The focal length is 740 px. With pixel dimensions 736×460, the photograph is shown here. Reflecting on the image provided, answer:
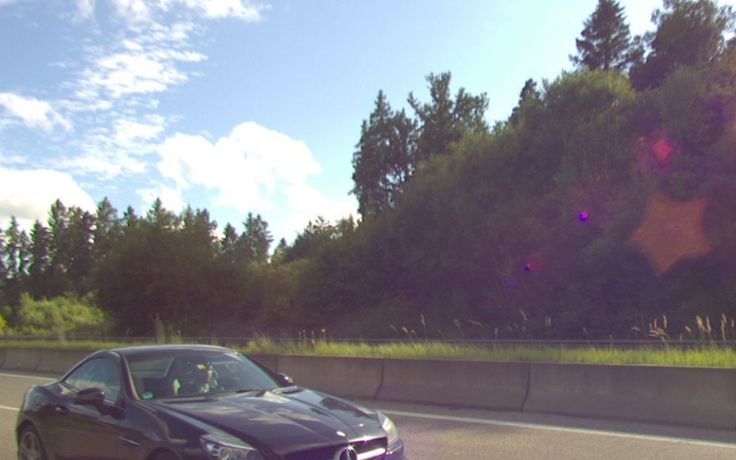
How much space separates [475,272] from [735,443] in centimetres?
3169

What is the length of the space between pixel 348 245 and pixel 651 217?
26.3 meters

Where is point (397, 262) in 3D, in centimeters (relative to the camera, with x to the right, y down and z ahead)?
(212, 219, 5165)

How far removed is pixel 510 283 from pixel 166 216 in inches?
1701

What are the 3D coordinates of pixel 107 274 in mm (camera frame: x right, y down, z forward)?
(-24058, 4213, 72511)

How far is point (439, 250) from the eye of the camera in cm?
4246

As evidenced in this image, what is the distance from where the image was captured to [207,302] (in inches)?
2588

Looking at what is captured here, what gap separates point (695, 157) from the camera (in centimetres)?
3207

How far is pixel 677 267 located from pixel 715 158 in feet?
18.0

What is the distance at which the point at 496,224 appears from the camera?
39.2 m

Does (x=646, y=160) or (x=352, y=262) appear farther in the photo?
(x=352, y=262)

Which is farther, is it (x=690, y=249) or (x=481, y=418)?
(x=690, y=249)

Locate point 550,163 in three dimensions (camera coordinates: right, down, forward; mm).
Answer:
(9735, -3450, 38992)

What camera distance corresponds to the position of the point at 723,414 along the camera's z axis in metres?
9.15

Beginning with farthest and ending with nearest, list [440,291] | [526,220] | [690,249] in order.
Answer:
[440,291]
[526,220]
[690,249]

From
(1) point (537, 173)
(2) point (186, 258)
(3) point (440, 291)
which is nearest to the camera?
(1) point (537, 173)

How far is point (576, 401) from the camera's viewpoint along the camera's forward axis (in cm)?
1087

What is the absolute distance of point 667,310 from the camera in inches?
1316

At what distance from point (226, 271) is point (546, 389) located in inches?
2220

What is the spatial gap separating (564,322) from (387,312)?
17.2m

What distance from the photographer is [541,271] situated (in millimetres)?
37023

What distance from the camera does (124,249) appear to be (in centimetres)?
7300

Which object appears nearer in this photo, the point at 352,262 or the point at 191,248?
the point at 352,262
